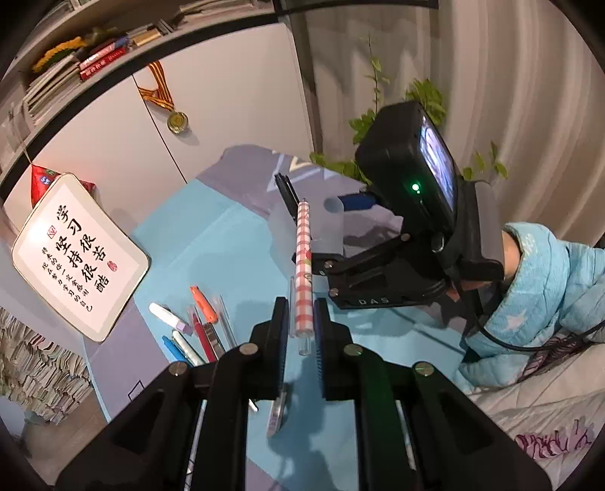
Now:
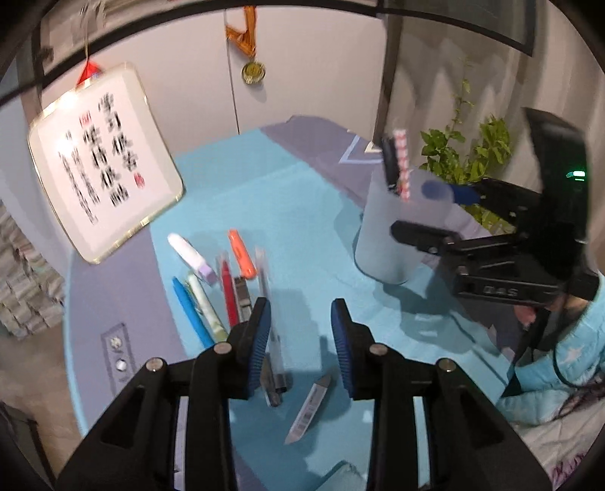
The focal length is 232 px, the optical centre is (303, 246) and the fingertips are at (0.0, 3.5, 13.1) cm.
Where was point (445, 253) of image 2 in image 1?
[329, 275]
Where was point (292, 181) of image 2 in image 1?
[231, 224]
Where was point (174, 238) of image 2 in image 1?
[153, 306]
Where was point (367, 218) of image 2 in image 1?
[288, 246]
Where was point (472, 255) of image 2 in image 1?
[353, 274]
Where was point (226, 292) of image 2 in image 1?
[200, 337]
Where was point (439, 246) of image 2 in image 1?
[324, 269]
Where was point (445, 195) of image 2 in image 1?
[341, 208]
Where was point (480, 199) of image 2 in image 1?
[376, 201]
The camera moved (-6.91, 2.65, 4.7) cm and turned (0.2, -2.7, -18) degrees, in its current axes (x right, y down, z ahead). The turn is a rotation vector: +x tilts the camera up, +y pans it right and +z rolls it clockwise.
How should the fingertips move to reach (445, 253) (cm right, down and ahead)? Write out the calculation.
Same point in image 1: (329, 275)
Lens distortion: too large to triangulate
Depth by eye ≈ 12.6 cm
Right of the camera ≈ 8.9 cm
Down from the camera ≈ 0.4 cm
Offset = (right, down, depth) - fingertips = (8.9, 0.4, 12.6) - (0.0, 3.5, 13.1) = (8.9, -3.1, -0.5) cm
Between the fingers? no
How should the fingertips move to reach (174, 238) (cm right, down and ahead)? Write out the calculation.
Same point in image 1: (153, 306)
Lens distortion: too large to triangulate
Depth by eye ≈ 22.4 cm
Right of the camera ≈ -14.0 cm
Down from the camera ≈ -0.9 cm
Offset = (right, down, depth) - fingertips = (-14.0, -0.9, 22.4) - (0.0, 3.5, 13.1) = (-14.0, -4.4, 9.3) cm
Between the fingers? no
